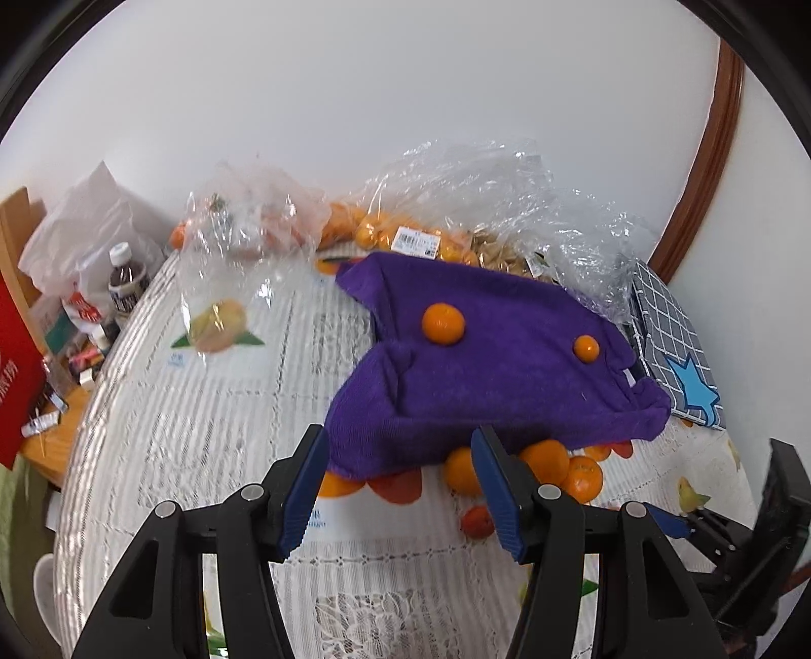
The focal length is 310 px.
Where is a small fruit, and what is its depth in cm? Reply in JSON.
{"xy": [443, 321], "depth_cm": 27.8}
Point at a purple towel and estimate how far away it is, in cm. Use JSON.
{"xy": [415, 399], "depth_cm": 24.4}
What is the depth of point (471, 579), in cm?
15.7
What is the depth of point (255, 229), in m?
0.27
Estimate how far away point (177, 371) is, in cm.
21.0
